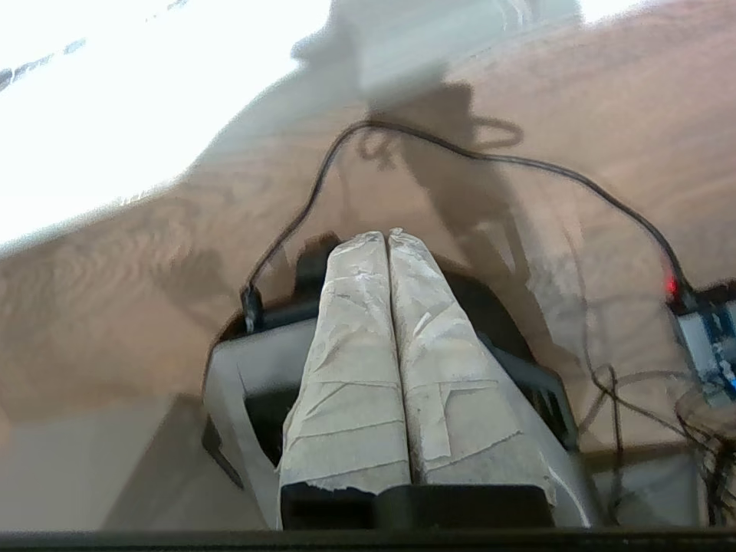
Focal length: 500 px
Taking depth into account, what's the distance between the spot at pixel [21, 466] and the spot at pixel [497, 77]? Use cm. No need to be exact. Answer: approx. 128cm
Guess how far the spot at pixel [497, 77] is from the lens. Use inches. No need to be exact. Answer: approx. 26in
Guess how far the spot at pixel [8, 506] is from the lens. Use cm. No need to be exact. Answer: approx. 98cm
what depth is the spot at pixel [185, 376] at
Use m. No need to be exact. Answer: approx. 1.07m
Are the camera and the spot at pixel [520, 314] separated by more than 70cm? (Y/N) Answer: Y
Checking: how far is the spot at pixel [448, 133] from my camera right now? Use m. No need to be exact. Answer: approx. 0.72m
